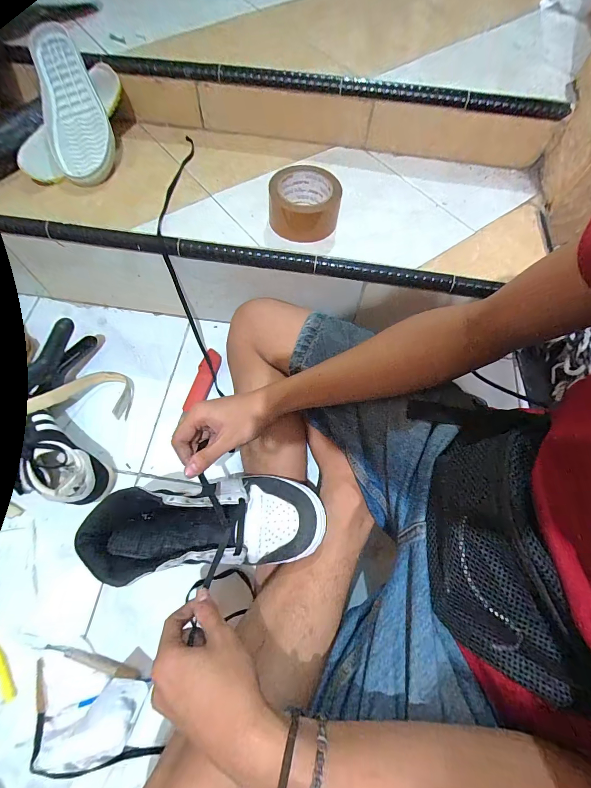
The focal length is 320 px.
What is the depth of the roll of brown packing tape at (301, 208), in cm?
46.9
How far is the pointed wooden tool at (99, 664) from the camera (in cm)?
39.7
